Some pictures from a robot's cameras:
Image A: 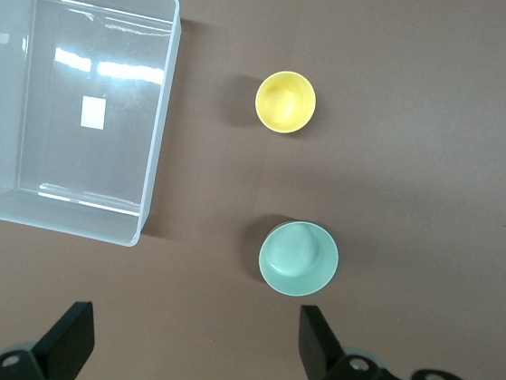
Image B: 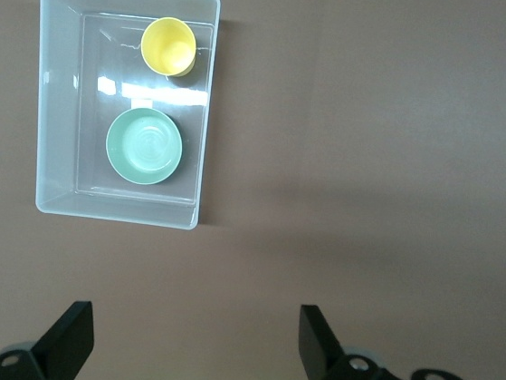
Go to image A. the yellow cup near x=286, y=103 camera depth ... 52.5 centimetres
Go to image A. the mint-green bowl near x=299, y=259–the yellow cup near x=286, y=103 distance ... 25.0 centimetres
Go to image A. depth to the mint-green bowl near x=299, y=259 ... 57.7 centimetres
